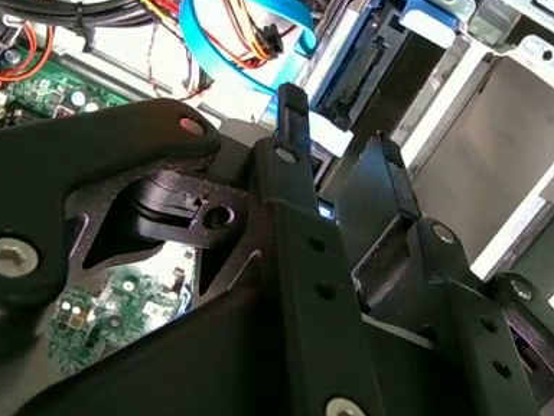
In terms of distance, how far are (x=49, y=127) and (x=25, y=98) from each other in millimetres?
273

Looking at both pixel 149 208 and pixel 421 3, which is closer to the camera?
pixel 149 208

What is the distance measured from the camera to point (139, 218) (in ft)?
0.36

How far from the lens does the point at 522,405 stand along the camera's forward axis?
0.08m

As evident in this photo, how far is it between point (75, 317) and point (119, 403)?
0.36 m

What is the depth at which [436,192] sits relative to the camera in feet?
1.03

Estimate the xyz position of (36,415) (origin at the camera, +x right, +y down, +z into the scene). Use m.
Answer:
(-0.025, 0.021, 0.060)

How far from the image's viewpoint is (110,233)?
0.11 metres

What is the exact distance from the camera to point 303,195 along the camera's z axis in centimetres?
10.7

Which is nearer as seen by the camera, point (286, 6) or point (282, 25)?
point (286, 6)

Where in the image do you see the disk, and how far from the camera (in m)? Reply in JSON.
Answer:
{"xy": [377, 64], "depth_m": 0.177}

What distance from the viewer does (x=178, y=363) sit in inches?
2.83

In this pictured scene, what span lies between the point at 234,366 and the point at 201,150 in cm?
4.6

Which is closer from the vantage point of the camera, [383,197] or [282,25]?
[383,197]

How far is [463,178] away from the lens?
0.28 meters

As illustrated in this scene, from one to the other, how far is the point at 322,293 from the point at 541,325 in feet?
0.17

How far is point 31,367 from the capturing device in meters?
0.07

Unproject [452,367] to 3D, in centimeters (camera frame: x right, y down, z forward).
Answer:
(2.7, 2.5, 8.8)
